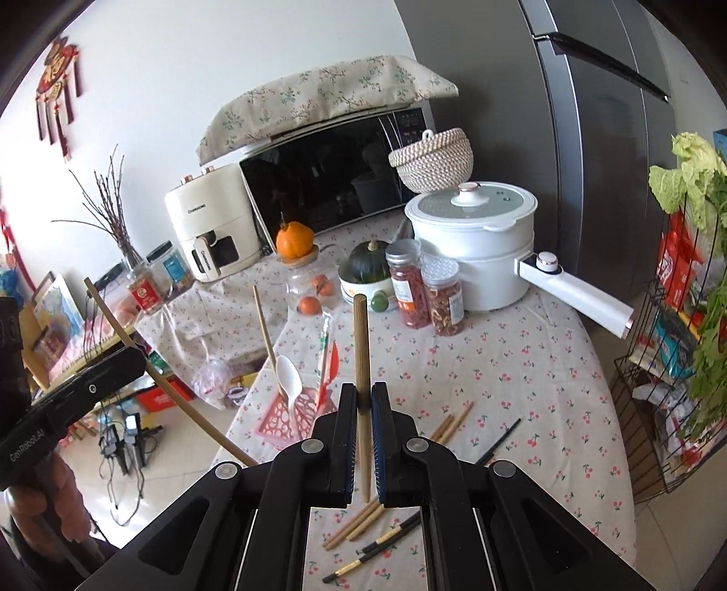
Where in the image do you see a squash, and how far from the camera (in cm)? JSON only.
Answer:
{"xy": [368, 268], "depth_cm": 52.3}

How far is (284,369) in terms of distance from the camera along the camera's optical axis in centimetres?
31.6

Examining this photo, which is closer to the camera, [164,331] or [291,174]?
[291,174]

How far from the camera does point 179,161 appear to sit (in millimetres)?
665

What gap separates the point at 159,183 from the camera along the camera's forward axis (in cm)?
67.6

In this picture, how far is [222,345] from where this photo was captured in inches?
29.69

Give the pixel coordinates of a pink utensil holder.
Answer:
(291, 416)

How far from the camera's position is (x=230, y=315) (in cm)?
72.8

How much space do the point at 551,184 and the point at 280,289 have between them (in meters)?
0.737

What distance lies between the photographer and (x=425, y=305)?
18.39 inches

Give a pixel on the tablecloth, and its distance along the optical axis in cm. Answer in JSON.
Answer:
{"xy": [523, 387], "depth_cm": 34.0}

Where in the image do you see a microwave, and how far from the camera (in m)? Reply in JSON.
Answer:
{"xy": [327, 172], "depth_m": 0.575}

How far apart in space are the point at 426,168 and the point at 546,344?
1.202 ft

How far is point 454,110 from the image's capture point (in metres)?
0.631

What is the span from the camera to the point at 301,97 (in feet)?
1.435

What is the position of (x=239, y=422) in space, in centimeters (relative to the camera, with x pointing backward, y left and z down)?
(-42.7, 21.8, 17.7)

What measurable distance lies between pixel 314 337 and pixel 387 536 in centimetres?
38.8

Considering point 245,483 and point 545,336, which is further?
point 545,336

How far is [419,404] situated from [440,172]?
0.399m

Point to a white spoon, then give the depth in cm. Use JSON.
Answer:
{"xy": [289, 375], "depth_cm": 31.6}

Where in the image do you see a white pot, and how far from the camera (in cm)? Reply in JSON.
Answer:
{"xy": [473, 236], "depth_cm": 36.7}

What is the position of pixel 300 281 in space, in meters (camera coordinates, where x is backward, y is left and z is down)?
(-0.570, 0.136, -0.081)
